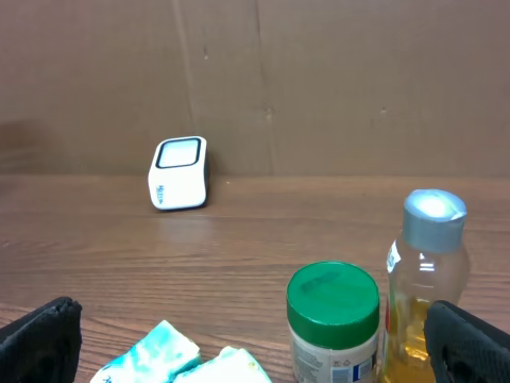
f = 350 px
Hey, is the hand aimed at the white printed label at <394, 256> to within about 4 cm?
No
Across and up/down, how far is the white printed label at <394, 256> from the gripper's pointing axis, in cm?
Right: 7.9 cm, down: 5.0 cm
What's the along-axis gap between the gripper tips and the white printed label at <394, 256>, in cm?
~9.9 cm
